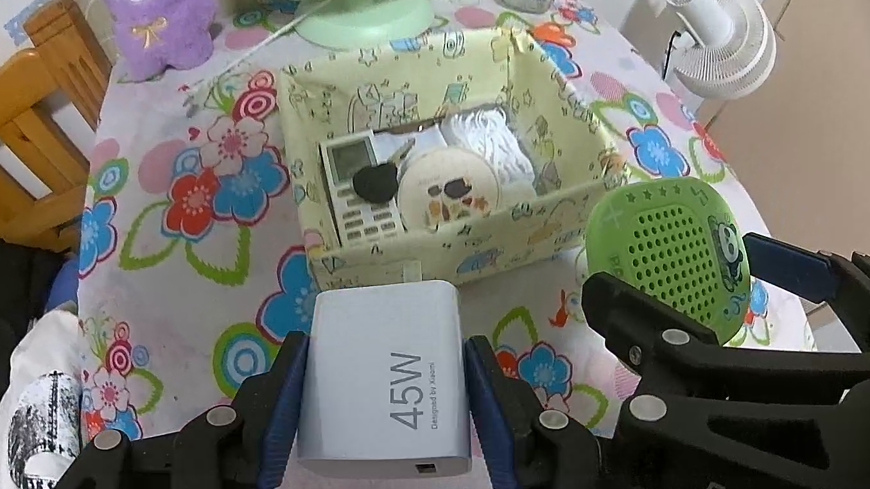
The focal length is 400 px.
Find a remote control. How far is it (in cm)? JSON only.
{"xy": [357, 193], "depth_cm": 27.3}
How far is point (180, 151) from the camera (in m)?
0.34
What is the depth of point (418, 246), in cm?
19.3
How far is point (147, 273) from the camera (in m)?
0.28
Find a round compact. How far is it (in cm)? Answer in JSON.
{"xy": [451, 193], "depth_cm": 26.6}
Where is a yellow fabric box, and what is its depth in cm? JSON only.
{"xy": [508, 235], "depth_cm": 20.9}
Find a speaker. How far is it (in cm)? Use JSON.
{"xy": [672, 257], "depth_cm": 11.7}
